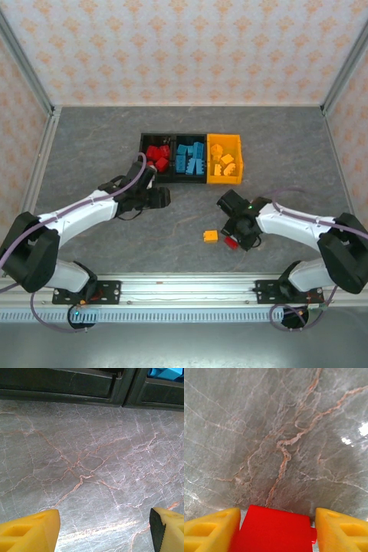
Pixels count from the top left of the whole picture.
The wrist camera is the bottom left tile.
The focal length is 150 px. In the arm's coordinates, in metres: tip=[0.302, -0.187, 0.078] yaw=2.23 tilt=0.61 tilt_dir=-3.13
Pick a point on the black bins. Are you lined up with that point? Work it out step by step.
Black bins: pixel (58, 385)
Where the gripper would land if lowered vertically: (79, 496)
Offset right in the picture: about -0.024 m
Offset up in the picture: about 0.093 m
Picture right, in the arm's axes = (cos(yaw), sin(yaw)) = (cos(2.23), sin(2.23)) = (-0.612, 0.790)
Picture up, in the arm's axes = (-sin(yaw), cos(yaw)) = (-0.790, -0.612)
Move = offset right * picture right + offset up * picture up = -0.024 * (-0.612, 0.790) + 0.093 * (-0.790, -0.612) = (-0.059, -0.076) m
Target = tip + move = (0.302, -0.187) + (-0.059, -0.076) = (0.243, -0.263) m
Length of the move = sqrt((-0.059)^2 + (-0.076)^2) = 0.096 m
Lined up (within 0.02 m)? 0.096 >= 0.02, so no
